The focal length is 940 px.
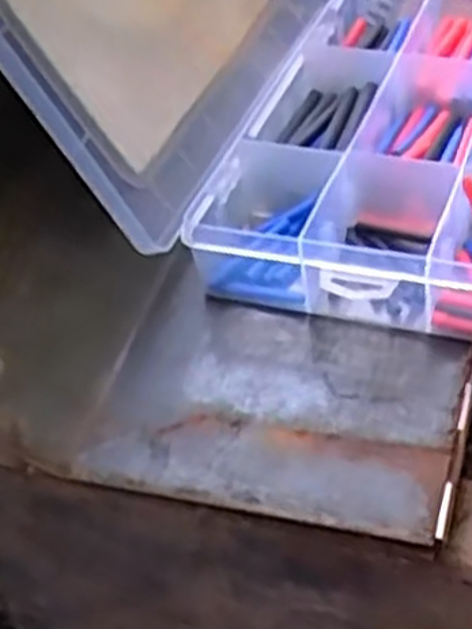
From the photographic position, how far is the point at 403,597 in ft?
0.947

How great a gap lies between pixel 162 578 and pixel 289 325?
9.9 centimetres

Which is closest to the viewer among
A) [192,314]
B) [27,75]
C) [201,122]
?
[27,75]

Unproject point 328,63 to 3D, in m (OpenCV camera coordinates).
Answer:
(0.040, -0.107, 0.402)

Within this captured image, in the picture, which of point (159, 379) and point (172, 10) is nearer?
point (159, 379)

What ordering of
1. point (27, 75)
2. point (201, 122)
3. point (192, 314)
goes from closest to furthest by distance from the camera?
1. point (27, 75)
2. point (192, 314)
3. point (201, 122)

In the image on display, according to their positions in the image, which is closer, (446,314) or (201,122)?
(446,314)

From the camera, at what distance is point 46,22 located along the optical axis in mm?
328

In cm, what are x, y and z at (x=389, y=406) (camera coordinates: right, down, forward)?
(5.0, 3.0, 29.9)

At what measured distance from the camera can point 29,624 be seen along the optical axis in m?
0.404

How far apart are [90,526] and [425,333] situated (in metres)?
0.130

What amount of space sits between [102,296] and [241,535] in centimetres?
10.3

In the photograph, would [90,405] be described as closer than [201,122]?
Yes

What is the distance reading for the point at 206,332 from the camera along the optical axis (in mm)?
336

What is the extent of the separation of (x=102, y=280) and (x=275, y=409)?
86 millimetres

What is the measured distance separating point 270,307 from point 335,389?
0.149 ft

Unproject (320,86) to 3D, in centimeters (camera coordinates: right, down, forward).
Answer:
(3.7, -9.9, 41.0)

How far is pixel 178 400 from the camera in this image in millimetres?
314

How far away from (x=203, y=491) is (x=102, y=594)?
99mm

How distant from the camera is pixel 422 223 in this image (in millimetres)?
351

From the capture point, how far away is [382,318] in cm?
32.4

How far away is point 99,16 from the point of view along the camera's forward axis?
1.154ft

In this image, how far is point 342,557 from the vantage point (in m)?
0.282
